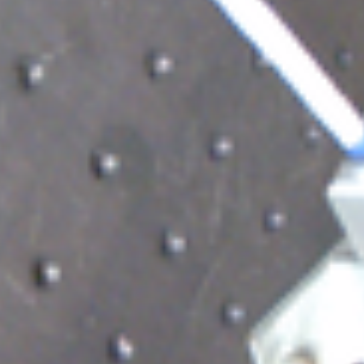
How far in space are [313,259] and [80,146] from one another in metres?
0.080

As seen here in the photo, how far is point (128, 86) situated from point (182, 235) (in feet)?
0.107

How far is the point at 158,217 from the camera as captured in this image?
161 millimetres

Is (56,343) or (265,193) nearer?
(56,343)

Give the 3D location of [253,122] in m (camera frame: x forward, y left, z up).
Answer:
(0.178, -0.020, 0.013)

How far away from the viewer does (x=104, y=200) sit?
15.3 cm

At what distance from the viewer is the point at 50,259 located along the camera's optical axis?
145 millimetres

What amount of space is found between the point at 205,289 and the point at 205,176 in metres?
0.023

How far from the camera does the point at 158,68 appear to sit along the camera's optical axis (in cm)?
16.3

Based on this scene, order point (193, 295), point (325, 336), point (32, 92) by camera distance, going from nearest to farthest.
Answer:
point (32, 92) → point (193, 295) → point (325, 336)

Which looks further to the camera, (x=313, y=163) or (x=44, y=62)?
(x=313, y=163)

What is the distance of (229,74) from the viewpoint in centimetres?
17.3

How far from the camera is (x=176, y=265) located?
16.4 cm

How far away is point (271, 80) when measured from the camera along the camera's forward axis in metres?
0.182

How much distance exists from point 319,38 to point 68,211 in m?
0.092

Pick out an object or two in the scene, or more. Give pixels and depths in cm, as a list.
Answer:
- grey clip (343, 336): 19.2 cm

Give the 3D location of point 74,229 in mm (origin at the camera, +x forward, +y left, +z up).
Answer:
(148, 26, -9)

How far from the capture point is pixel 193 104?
0.167 metres
